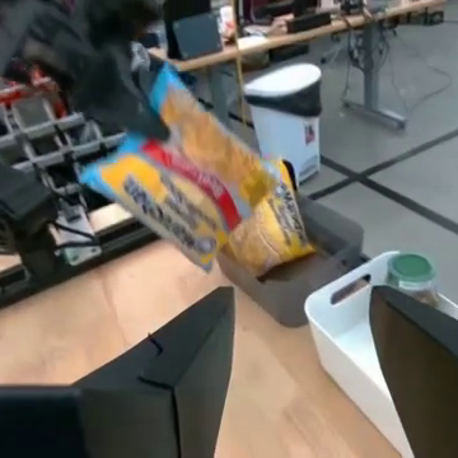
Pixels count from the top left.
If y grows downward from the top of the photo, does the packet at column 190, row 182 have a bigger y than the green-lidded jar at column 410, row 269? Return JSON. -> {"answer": "no"}
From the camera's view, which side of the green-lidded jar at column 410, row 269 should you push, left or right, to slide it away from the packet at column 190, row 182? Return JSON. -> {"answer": "left"}
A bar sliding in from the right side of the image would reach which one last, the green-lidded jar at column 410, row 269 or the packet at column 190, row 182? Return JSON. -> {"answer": "the packet"}
